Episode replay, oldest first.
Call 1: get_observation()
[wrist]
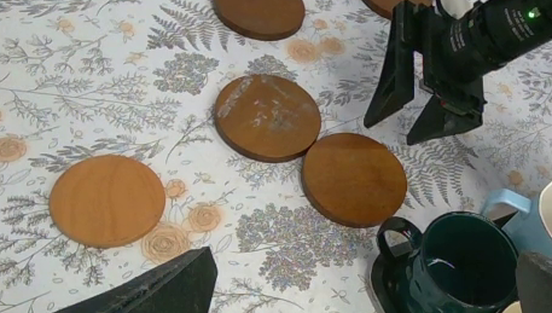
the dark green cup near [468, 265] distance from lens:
45.4 cm
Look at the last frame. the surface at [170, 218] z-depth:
48.0 cm
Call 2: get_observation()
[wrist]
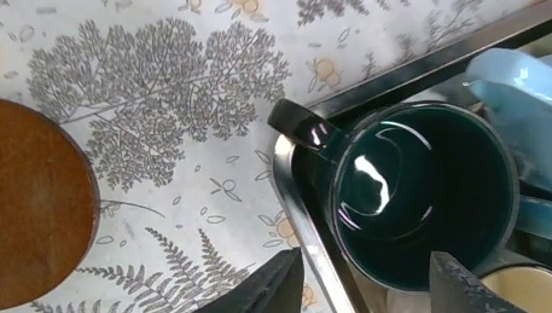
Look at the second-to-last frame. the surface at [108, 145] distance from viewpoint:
51.4 cm
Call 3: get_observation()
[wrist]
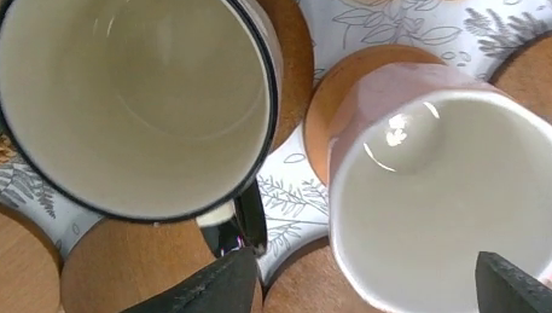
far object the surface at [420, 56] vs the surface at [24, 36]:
the surface at [420, 56]
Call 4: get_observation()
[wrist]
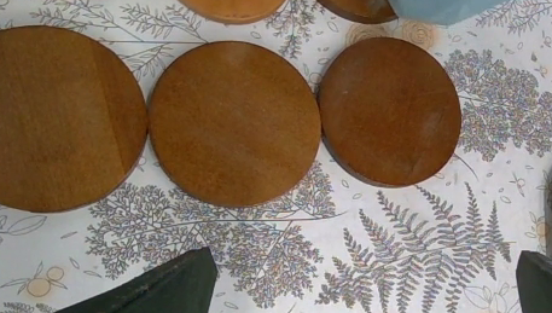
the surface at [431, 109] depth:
37.2 cm
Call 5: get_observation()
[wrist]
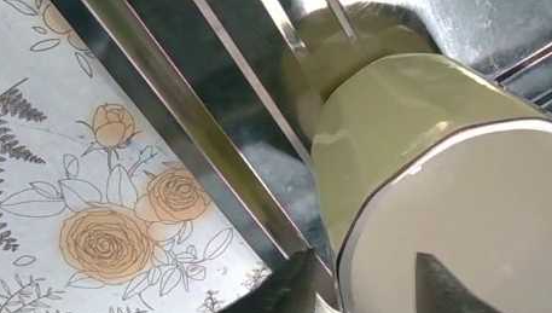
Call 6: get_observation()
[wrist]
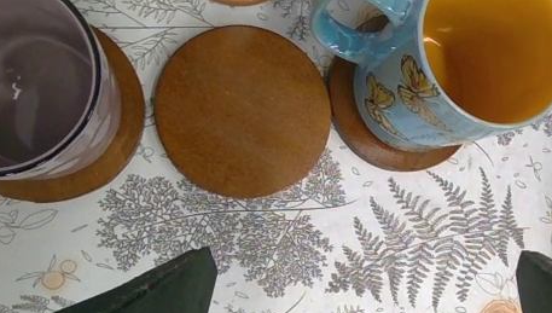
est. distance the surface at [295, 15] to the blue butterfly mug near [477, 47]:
12.3 cm
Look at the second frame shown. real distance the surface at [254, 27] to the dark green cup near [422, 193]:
13.3 cm
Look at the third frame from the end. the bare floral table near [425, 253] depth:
36.3 cm
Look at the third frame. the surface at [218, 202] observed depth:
18.6 cm
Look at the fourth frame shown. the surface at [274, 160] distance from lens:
34.6 cm
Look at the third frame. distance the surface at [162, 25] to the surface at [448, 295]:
17.5 cm
